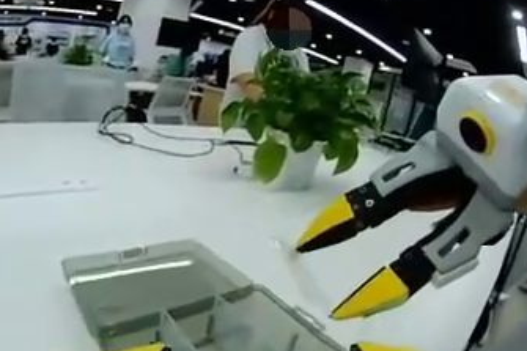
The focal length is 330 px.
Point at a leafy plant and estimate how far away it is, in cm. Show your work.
Pixel: (307, 109)
Endpoints: (231, 103), (359, 142)
Apparent span = sqrt((359 - 231)^2 + (142 - 103)^2) = 134 px
Actual span: about 30.0 cm
Depth = focal length * actual span / apparent span = 330 * 30.0 / 134 = 73.9 cm
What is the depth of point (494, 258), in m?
0.632
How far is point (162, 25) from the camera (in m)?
3.510
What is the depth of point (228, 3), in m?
5.326
